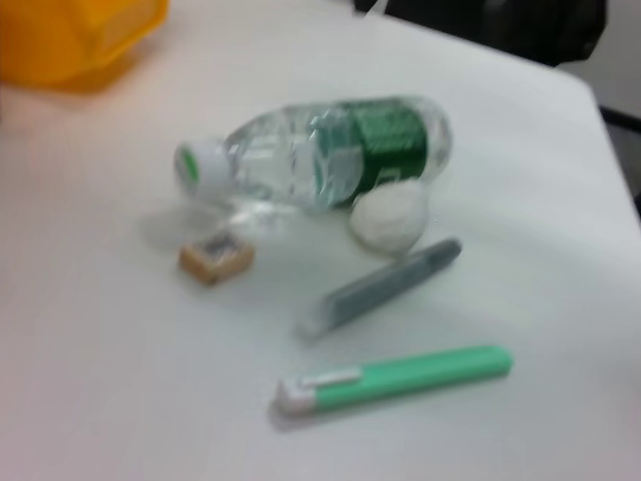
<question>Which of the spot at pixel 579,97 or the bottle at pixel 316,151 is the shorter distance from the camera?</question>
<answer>The bottle at pixel 316,151.</answer>
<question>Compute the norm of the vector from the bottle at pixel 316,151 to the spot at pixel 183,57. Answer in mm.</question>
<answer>216 millimeters.</answer>
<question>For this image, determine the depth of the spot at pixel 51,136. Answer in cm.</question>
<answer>42.2 centimeters.</answer>
